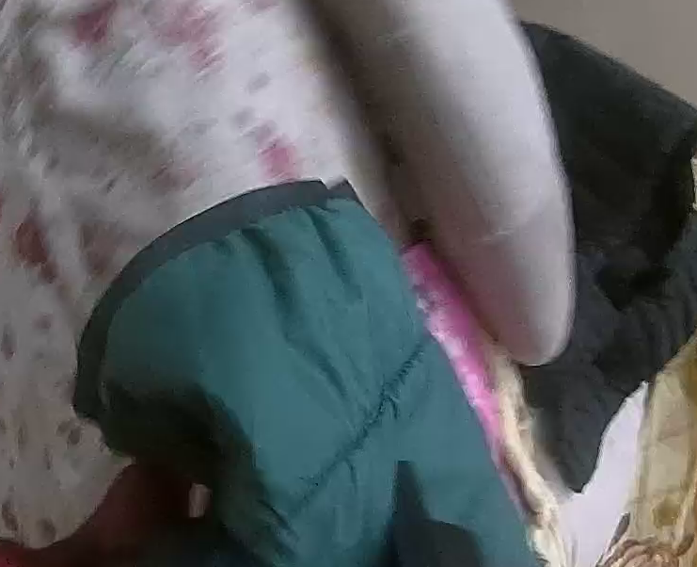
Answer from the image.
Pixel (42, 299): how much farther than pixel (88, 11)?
1.8 inches
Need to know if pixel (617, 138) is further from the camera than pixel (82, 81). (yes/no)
yes
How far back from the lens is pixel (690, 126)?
23.2 inches
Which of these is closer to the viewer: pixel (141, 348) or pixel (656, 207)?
pixel (141, 348)
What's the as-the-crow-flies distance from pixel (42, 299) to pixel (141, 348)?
8.2 inches
